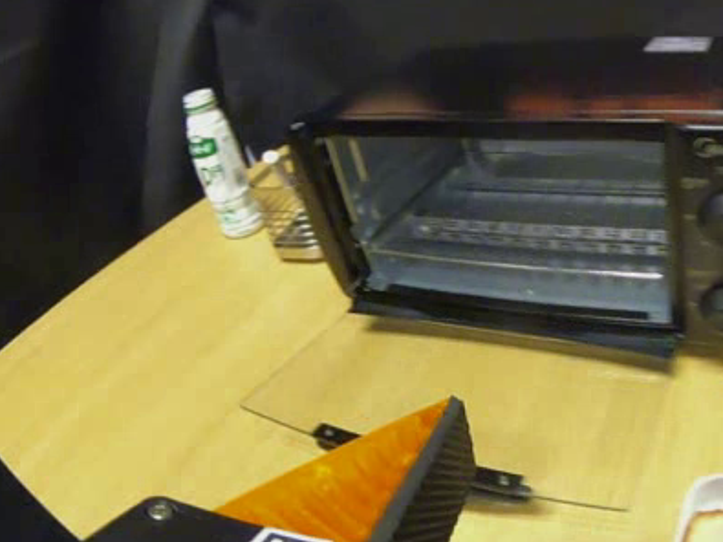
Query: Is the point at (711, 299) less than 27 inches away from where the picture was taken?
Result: Yes
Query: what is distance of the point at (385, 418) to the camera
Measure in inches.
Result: 16.2
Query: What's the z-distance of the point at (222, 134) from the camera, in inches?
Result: 25.6
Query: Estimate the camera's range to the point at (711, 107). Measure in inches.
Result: 10.1
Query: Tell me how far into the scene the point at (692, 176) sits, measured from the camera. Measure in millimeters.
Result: 264
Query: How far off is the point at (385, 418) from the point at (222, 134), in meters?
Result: 0.403
